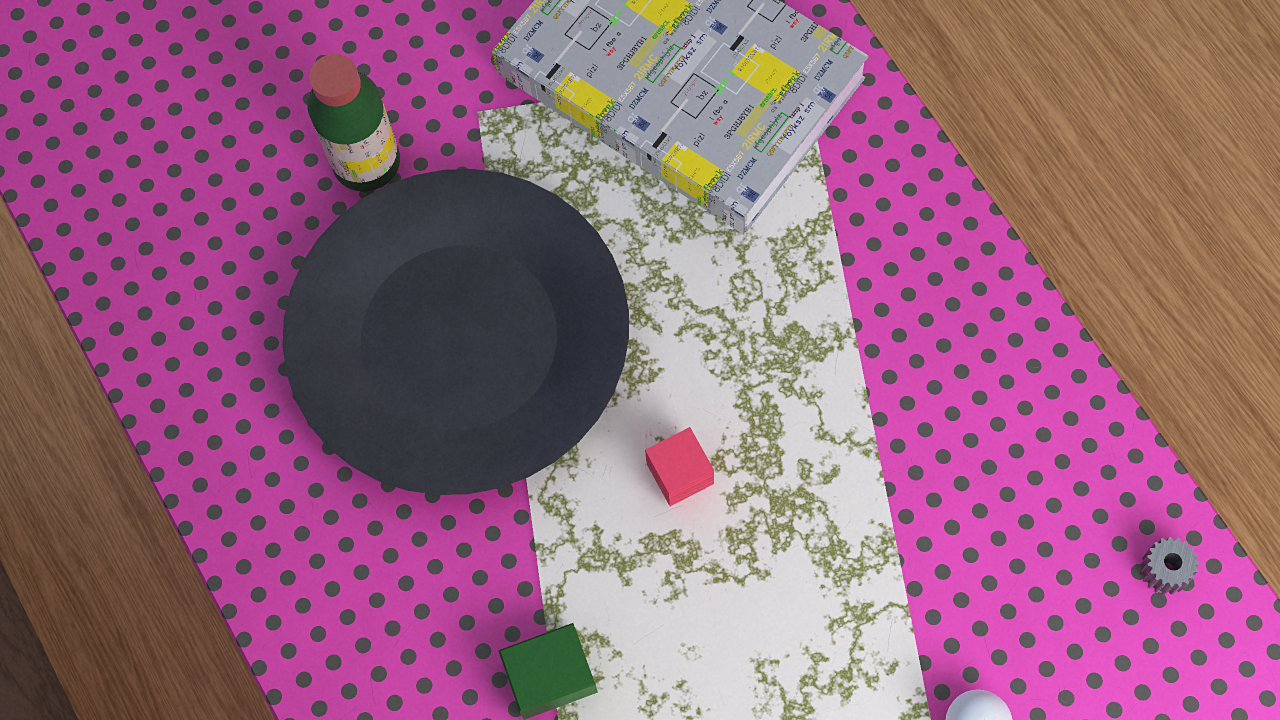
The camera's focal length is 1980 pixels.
Q: How far back from the lens is the spot at column 523, row 264? A rough figure will do. Write numbers in words.
A: one hundred thirty-two centimetres
Q: What is the distance between the camera and the plate at column 455, row 332? A rough figure will do. Write numbers in words.
A: one hundred thirty centimetres
Q: Give me the depth of the block at column 548, row 671. A rough figure will do. Write numbers in words.
A: one hundred twenty centimetres
Q: please estimate depth for the bottle at column 352, row 124
A rough figure will do. Write numbers in words.
A: one hundred twenty-six centimetres
Q: From the camera's viewpoint, is the spot at column 168, row 170 closer in than the spot at column 1109, row 41? Write 1 for yes and 0 for no.
A: 1
Q: Work out whether the spot at column 852, row 389 or the spot at column 13, row 468 is the more distant one.
A: the spot at column 13, row 468
Q: Depth reading at the gear at column 1176, row 559? A rough figure will do. Write numbers in words.
A: one hundred twenty-three centimetres
